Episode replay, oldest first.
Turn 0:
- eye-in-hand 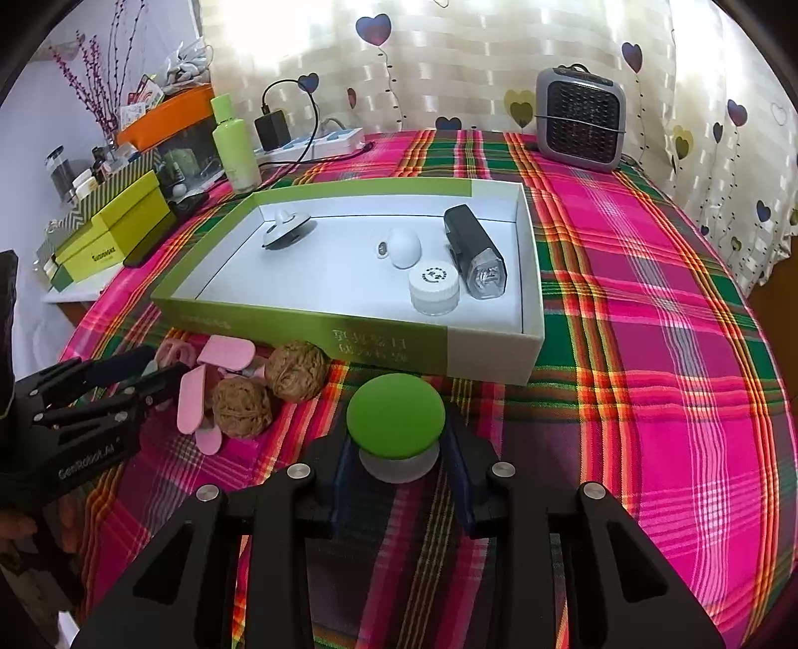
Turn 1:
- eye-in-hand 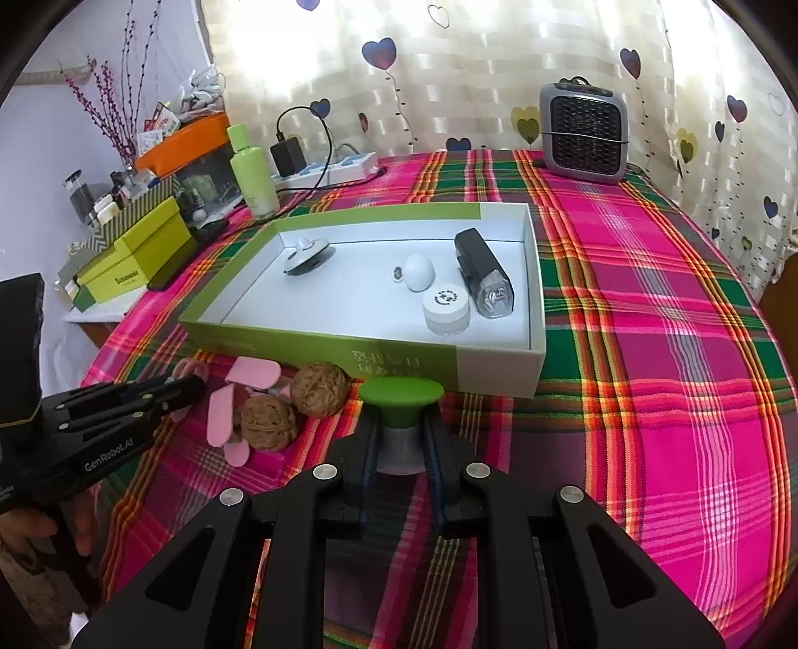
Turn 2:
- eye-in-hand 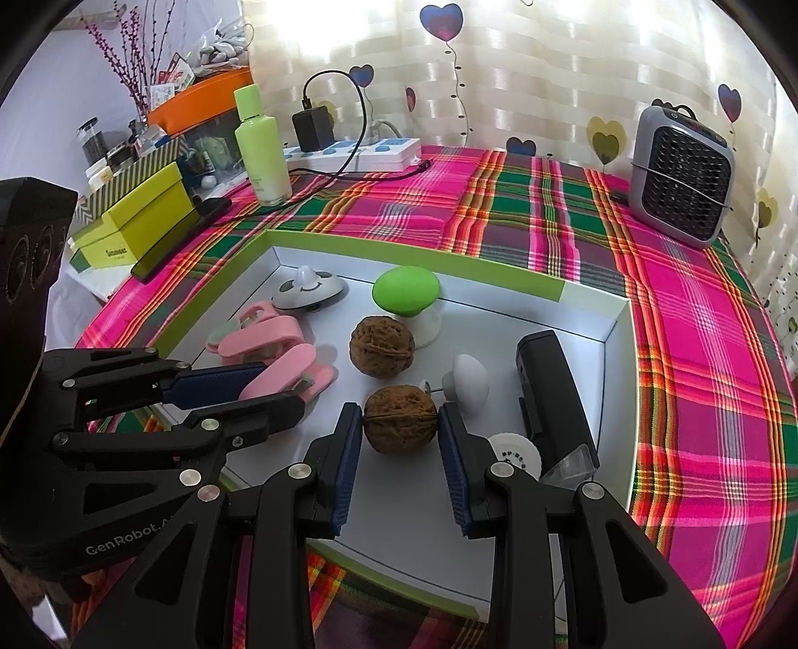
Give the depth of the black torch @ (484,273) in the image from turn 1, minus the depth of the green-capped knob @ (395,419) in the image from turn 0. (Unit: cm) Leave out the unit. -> 6.7
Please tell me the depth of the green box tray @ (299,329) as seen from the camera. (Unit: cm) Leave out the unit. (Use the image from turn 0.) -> 14.1
